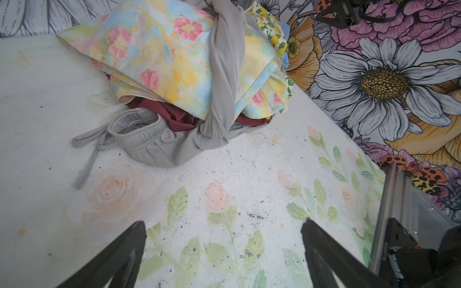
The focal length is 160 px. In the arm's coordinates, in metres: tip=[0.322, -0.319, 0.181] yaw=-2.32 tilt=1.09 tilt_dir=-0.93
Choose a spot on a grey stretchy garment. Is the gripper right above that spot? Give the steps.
Grey stretchy garment: at (224, 74)
Going straight down, the gripper lands at: (183, 247)
Error right in the image ≈ 0.015 m
Error up in the image ≈ 0.189 m
Image right, in the arm's axes = (cos(yaw), sin(yaw)) = (cos(-2.32), sin(-2.32)) = (-0.681, -0.732)
Image up, in the arm's axes = (-sin(yaw), cos(yaw)) = (0.732, -0.681)
Move = error right * image right + error up * image up = 0.015 * (-0.681, -0.732) + 0.189 * (0.732, -0.681) = (0.128, -0.140) m
Target = tip + move = (0.322, -0.319) + (0.128, -0.140) = (0.450, -0.459) m
Distance to move = sqrt(0.128^2 + (-0.140)^2) = 0.190 m
Lined up (within 0.02 m)? 0.190 >= 0.02, so no
